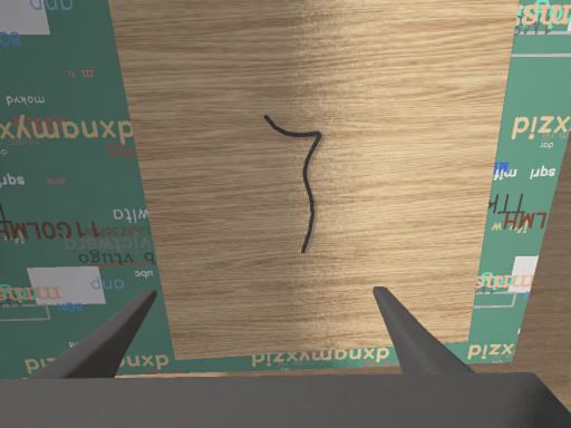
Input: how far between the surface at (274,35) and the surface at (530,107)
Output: 10.3 in
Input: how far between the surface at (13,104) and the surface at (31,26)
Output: 2.9 in
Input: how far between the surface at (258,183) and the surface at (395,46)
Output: 7.2 in
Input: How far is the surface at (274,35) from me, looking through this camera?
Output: 11.0 in
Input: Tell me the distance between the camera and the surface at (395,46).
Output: 11.2 in
